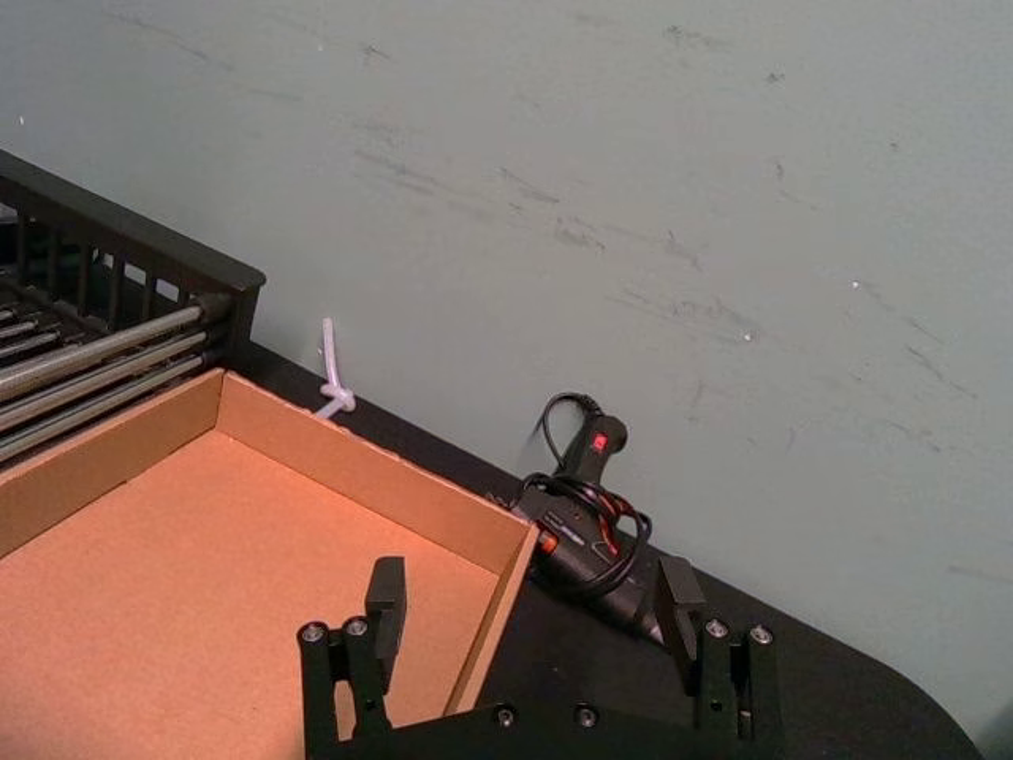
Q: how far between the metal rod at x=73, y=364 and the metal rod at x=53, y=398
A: 1.5 centimetres
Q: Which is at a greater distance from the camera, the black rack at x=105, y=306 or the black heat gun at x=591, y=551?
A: the black rack
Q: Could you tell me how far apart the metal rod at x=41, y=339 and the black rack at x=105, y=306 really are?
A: 5.1 centimetres
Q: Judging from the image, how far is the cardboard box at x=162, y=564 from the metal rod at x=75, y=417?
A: 7.5 centimetres
